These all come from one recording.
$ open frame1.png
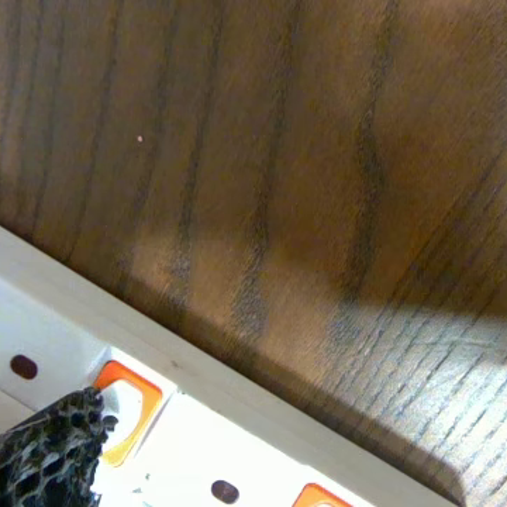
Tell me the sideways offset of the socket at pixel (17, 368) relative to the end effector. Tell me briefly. Estimate: 6.7 cm to the left.
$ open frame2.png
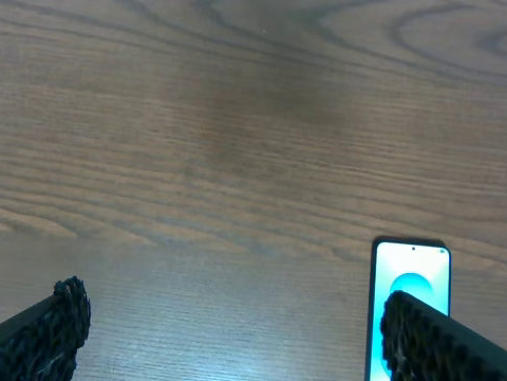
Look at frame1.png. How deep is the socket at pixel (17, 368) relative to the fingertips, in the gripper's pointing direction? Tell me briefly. Something like 1.2 cm.
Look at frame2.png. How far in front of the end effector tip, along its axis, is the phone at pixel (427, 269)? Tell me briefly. 18.9 cm more.
